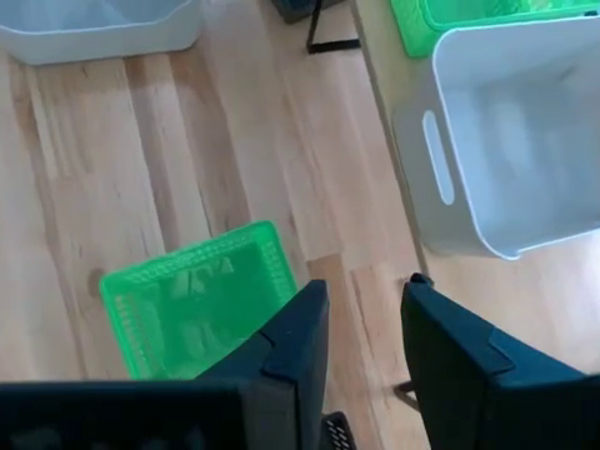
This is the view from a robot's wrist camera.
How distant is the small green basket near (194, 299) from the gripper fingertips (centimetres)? 32.6
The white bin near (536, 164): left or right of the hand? right
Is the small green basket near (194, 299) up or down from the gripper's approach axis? down
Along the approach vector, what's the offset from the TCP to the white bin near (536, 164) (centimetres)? 23.7
